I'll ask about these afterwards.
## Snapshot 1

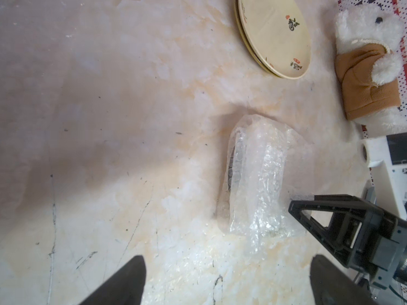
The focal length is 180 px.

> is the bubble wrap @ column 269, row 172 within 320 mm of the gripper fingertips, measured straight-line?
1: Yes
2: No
1: Yes
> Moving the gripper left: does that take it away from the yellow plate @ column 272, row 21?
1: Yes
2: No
1: Yes
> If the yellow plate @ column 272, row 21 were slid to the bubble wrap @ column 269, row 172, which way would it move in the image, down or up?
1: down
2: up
1: down
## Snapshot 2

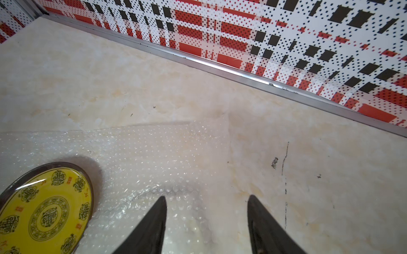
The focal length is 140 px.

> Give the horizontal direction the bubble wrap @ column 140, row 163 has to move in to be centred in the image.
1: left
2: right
2: right
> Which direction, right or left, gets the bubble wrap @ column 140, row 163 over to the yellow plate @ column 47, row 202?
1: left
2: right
1: left
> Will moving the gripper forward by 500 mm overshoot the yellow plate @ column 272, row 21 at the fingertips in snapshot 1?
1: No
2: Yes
2: Yes
